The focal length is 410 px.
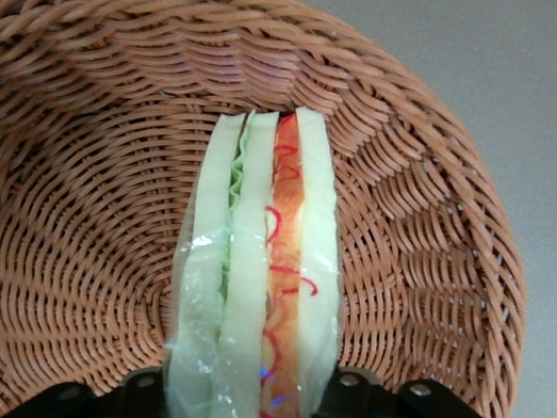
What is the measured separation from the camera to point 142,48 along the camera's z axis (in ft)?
0.548

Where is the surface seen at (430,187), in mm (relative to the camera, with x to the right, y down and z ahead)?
(62, -9, 167)

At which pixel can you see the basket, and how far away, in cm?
[68,213], 20.5 cm

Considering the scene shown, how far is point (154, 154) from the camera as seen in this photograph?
0.654ft

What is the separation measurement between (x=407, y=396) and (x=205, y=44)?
14.2 centimetres

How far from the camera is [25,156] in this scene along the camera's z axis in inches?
7.82

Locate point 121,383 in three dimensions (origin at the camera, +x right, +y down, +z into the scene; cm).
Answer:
(-4.4, 4.9, 11.5)

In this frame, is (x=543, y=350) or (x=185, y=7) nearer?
(x=185, y=7)

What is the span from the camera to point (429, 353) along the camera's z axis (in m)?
0.196

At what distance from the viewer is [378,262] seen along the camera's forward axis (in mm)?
202

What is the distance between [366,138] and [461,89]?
0.070 meters

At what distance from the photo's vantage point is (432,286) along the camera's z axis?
0.624ft

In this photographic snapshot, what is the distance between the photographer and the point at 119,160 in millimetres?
200

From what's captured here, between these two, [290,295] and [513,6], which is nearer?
[290,295]

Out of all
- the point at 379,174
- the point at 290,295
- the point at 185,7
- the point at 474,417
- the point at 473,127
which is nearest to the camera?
the point at 474,417

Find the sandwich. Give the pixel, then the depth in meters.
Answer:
(260,300), 0.121 meters

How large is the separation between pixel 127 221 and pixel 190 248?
9.1 centimetres

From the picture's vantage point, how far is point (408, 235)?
19.3 centimetres

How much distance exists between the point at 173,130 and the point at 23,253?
0.098 metres
